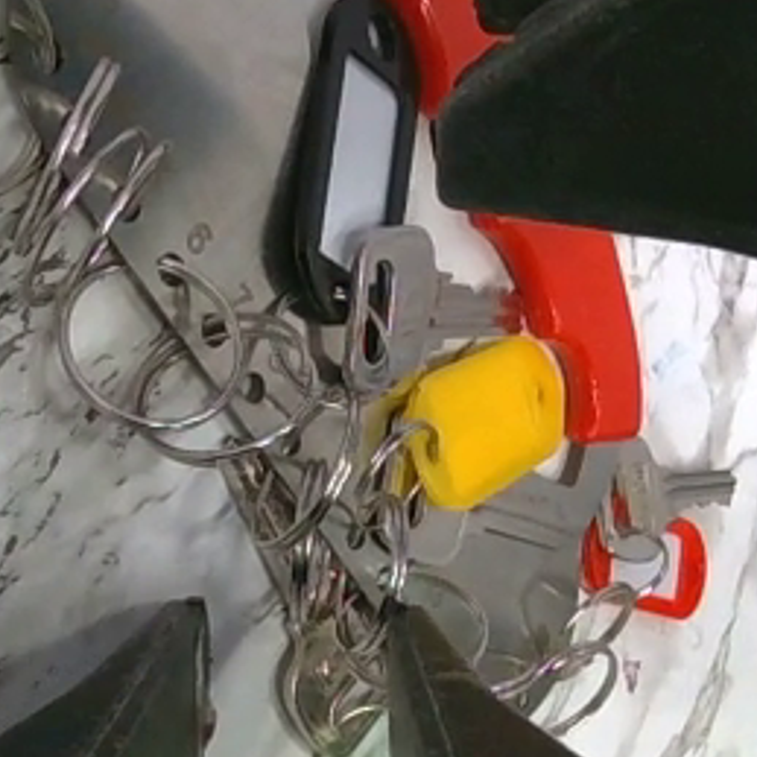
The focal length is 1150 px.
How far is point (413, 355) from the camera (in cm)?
17.5
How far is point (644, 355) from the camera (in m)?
0.235
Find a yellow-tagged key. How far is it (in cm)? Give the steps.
Pixel: (492, 410)
Edges: (459, 360), (515, 480)
Span in the image = sqrt((515 - 459)^2 + (480 - 360)^2) = 132 px
Actual span: about 2.3 cm
Distance from the camera = focal length * actual span / span in the image = 1150 * 2.3 / 132 = 20.0 cm
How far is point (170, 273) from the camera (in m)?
0.144
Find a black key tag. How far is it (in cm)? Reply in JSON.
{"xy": [363, 92], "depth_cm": 16.4}
